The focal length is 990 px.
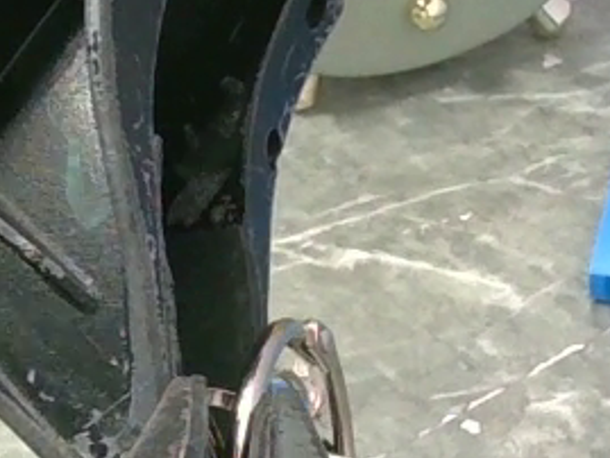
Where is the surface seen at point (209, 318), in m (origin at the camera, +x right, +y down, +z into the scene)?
(-0.019, 0.018, 0.192)

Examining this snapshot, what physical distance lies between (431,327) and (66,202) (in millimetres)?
307

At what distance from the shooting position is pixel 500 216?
0.493 metres

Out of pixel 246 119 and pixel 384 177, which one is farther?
pixel 384 177

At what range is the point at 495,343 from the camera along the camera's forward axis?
0.434m

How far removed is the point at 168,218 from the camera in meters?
0.203

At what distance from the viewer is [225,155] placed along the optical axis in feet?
0.665

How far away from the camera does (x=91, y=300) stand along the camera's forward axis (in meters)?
0.155

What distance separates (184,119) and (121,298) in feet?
0.215

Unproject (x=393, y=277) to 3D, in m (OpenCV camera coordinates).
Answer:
(0.043, 0.024, 0.478)

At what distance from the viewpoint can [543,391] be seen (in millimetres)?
411

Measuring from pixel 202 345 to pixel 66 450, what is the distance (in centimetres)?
4.6

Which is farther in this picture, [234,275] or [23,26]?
[234,275]

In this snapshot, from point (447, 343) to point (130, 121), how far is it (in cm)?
30.4

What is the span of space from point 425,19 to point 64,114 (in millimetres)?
396

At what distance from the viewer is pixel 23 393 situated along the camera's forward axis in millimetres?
155

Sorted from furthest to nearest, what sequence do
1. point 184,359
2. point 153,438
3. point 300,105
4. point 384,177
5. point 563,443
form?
point 300,105 → point 384,177 → point 563,443 → point 184,359 → point 153,438

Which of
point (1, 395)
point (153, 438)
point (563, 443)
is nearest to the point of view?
point (153, 438)

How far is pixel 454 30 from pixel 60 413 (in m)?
0.443

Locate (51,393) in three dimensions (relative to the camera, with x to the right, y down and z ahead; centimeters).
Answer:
(-4.0, 2.6, 15.4)

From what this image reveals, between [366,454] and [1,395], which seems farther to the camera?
[366,454]

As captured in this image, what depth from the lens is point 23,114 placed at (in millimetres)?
171

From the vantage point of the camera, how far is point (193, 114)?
8.21 inches
